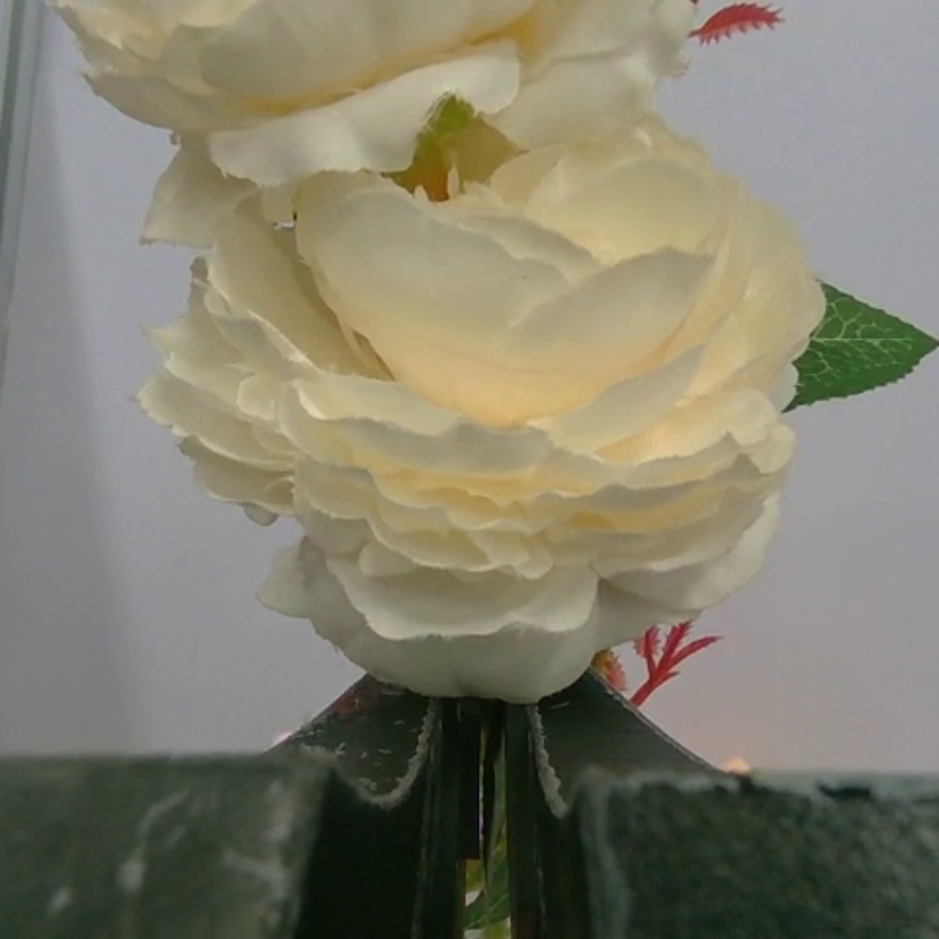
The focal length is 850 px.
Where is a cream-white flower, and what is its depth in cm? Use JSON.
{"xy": [488, 411], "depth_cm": 8.1}
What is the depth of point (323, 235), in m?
0.080
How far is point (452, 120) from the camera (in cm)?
8.1
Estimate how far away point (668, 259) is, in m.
0.077
